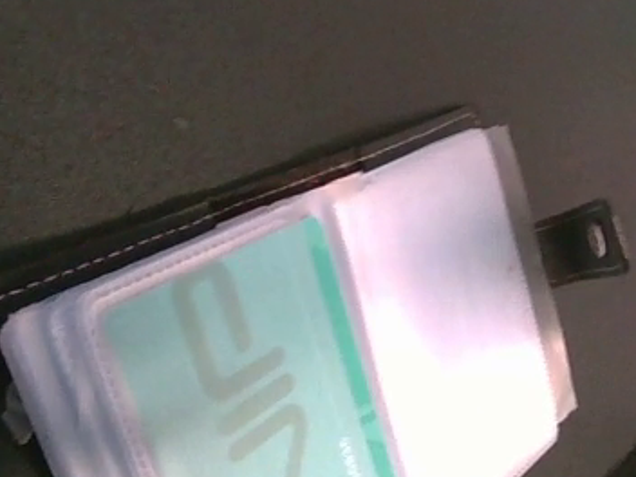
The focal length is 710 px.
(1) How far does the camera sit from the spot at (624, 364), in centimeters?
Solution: 26.9 cm
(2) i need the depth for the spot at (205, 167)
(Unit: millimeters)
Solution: 143 mm
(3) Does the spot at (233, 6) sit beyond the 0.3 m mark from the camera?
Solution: No
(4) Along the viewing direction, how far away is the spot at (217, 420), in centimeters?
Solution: 12.5 cm
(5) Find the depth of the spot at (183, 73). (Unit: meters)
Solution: 0.141 m
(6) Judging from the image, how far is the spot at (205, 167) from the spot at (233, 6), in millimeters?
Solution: 35 mm
